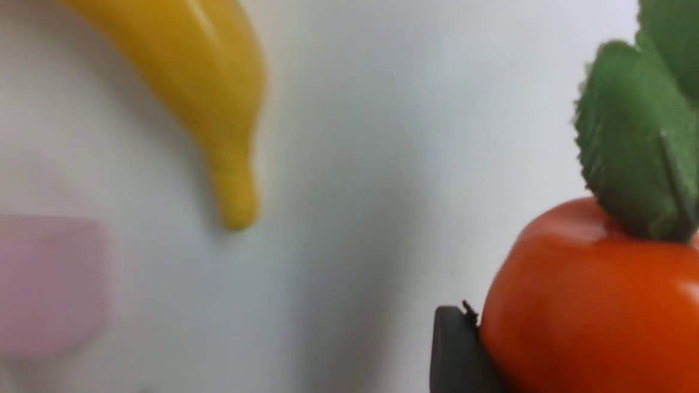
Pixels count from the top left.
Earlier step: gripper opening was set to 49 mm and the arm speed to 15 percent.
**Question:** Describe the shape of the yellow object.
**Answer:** Long, curved and tapered

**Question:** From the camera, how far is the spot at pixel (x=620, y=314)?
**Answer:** about 7.4 cm

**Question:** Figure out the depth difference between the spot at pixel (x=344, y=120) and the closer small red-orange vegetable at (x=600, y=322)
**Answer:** about 8.5 cm

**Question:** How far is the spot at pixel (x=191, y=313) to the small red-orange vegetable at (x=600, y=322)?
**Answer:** about 13.3 cm

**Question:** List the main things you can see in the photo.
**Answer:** A red-orange round item with green leaves, a yellow banana-like object, a pink block, a dark gripper tip

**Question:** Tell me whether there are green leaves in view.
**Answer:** Yes, there are.

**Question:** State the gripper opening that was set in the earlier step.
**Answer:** The gripper opening was set to 49 mm.

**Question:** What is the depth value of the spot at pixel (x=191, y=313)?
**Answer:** about 17.5 cm

